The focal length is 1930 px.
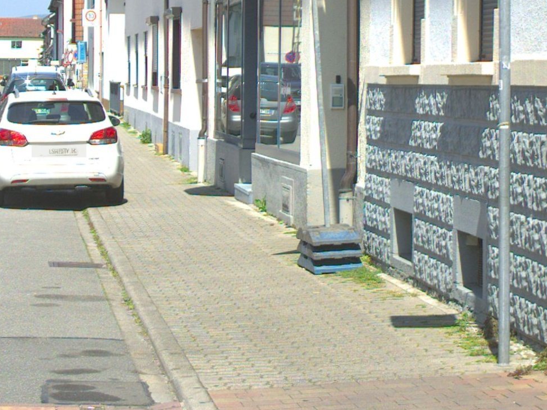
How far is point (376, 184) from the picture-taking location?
643 inches

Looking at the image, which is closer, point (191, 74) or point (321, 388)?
point (321, 388)

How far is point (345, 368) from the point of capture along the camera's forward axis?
10.7 metres

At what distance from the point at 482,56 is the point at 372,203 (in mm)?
3692

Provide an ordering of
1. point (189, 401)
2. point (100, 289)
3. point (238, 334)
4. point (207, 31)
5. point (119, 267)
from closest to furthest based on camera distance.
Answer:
point (189, 401) → point (238, 334) → point (100, 289) → point (119, 267) → point (207, 31)

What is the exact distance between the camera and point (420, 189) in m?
14.4

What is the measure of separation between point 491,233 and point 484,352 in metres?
1.23

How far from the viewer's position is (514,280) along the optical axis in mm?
11504

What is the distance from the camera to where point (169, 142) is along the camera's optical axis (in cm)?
4218

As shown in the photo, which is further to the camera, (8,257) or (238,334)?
(8,257)

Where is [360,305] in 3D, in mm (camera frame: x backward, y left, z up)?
(-13469, -600, -689)

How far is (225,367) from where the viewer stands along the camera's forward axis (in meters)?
10.9

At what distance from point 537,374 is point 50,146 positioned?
1489 cm

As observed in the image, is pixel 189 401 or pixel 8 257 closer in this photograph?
pixel 189 401

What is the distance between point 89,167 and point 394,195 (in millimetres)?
9708

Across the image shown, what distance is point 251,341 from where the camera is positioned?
39.5 feet

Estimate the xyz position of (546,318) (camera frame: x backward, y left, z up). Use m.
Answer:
(-10.81, -1.50, -0.62)

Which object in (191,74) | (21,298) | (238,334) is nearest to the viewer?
(238,334)

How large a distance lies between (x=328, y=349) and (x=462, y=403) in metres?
2.13

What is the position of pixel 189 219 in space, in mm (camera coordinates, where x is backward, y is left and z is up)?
(-22166, 954, -166)

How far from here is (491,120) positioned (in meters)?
12.1

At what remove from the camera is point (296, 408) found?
950cm

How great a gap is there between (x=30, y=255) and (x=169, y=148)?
22.5 m
